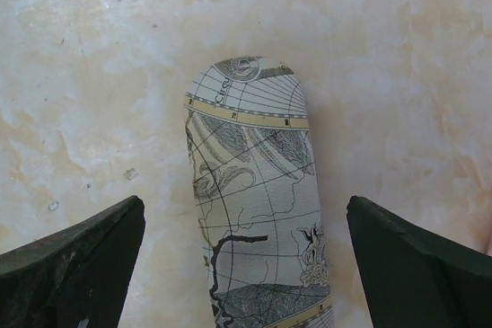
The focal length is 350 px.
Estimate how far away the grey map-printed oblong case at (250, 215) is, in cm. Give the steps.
Physical size ≈ 5.8 cm
Opposite edges: (199, 222), (319, 206)
Size in the image = √((319 - 199)² + (222 - 206)²) = 121 px
Depth = focal length × physical size / size in the image = 350 × 5.8 / 121 = 16.8 cm
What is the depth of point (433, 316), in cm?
8.3
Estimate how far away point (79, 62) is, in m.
0.19
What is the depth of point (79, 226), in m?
0.11
